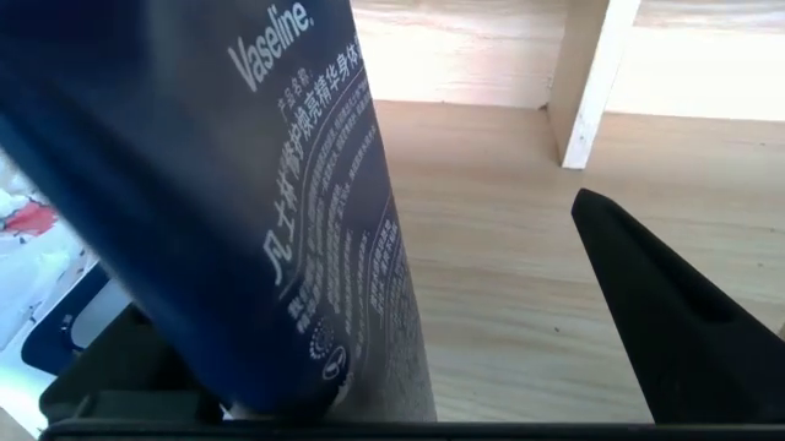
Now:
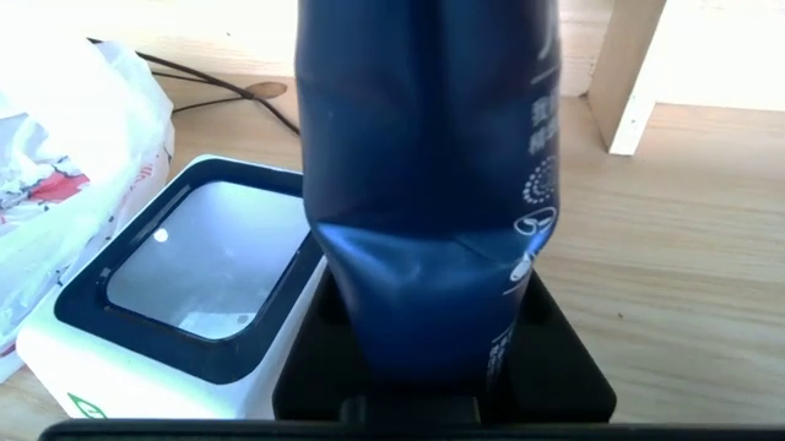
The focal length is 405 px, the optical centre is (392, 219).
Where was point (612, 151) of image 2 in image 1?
[565, 165]
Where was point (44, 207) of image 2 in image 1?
[20, 239]
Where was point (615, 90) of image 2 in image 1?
[565, 106]
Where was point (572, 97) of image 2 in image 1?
[532, 109]
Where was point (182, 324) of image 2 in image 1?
hidden
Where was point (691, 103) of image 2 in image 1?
[643, 113]
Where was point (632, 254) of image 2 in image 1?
[573, 268]
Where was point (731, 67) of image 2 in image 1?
[677, 80]
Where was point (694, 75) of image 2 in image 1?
[644, 87]
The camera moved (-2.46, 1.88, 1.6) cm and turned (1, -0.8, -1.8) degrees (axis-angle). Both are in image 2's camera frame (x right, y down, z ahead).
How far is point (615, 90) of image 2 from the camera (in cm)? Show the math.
Same point in image 1: (565, 106)
Lens distortion: small
With the camera's turn undone = (565, 106) rotated by (-1, 0.8, 1.8) degrees = (574, 118)
Parallax in x = 574 - 615 = -41 px
Pixels from centre = 574 - 392 = 182 px
Depth = (focal length · move right - pixels from centre · move ahead) / parallax = (405 · (-2.46) - 182 · 1.6) / (-41) = (-996.3 - 291.2) / (-41) = -1287.5 / (-41) = 31.4 cm
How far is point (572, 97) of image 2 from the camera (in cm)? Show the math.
Same point in image 1: (532, 109)
Lens distortion: small
With the camera's turn undone = (532, 109) rotated by (-1, 0.8, 1.8) degrees = (541, 121)
Parallax in x = 541 - 572 = -31 px
Pixels from centre = 541 - 392 = 149 px
Depth = (focal length · move right - pixels from centre · move ahead) / parallax = (405 · (-2.46) - 149 · 1.6) / (-31) = (-996.3 - 238.4) / (-31) = -1234.7 / (-31) = 39.8 cm
